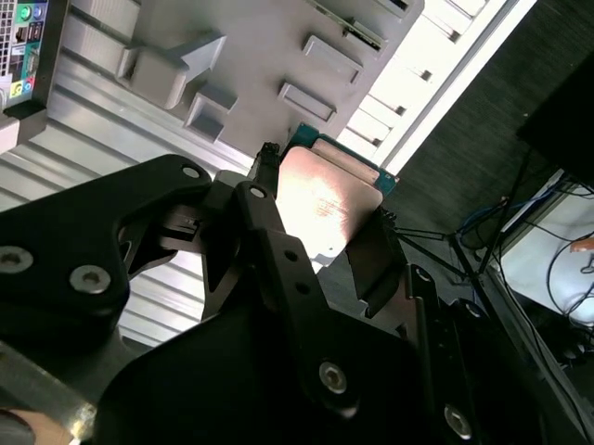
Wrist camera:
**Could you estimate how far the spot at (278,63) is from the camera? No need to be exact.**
It's 0.35 meters away.

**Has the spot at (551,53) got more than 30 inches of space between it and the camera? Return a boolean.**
True

